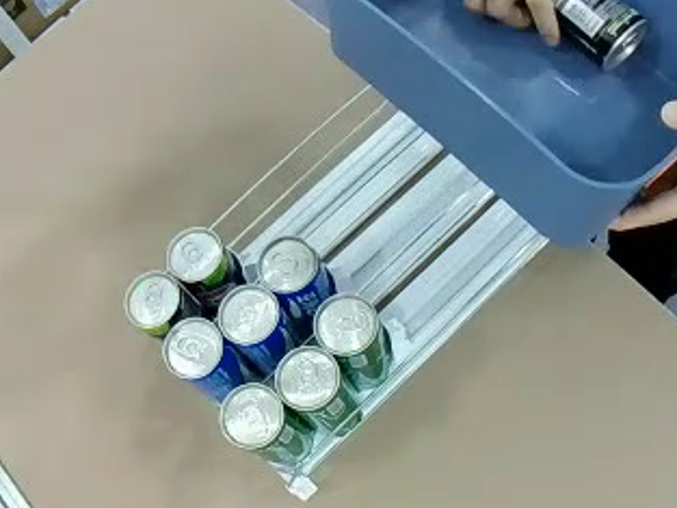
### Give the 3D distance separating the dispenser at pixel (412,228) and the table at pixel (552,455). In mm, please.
263 mm.

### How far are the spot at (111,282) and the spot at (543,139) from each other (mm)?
485 mm.

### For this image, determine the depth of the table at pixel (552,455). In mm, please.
682 mm.

